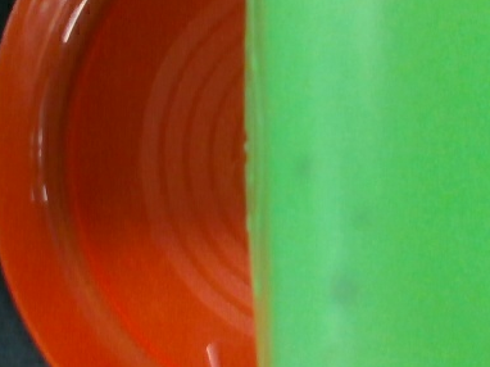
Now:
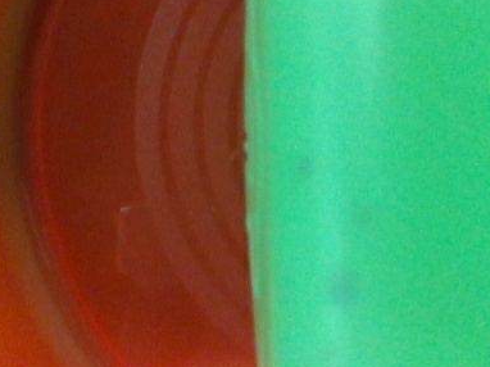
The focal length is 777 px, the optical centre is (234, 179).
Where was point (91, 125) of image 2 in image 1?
[111, 157]
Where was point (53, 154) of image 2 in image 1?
[84, 179]
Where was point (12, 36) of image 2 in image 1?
[54, 96]
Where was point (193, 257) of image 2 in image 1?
[186, 252]
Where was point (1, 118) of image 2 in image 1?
[48, 154]
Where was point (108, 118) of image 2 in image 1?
[123, 153]
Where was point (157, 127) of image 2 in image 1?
[159, 159]
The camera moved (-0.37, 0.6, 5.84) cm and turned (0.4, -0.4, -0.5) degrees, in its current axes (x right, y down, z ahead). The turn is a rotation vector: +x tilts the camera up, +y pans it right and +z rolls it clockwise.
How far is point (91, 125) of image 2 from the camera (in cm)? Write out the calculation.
Match in image 1: (111, 157)
Lens distortion: small
With the camera's turn undone = (111, 157) rotated by (-0.4, 0.4, 0.5) degrees = (117, 161)
Shift in y = 161 - 125 = 36 px
Pixels from centre = 161 - 179 = -18 px
Depth = (focal length * move down - pixels from centre * move ahead) / shift = (777 * 0.6 - (-18) * 5.84) / 36 = (466.2 - (-105.12)) / 36 = 571.32 / 36 = 15.9 cm
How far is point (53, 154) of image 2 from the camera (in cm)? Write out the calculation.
Match in image 1: (84, 179)
Lens distortion: small
With the camera's turn undone = (84, 179) rotated by (-0.4, 0.4, 0.5) degrees = (90, 183)
Shift in x = 90 - 53 = 37 px
Pixels from centre = 90 - 234 = -144 px
Depth = (focal length * move right - pixels from centre * move ahead) / shift = (777 * (-0.37) - (-144) * 5.84) / 37 = (-287.49 - (-840.96)) / 37 = 553.47 / 37 = 15.0 cm
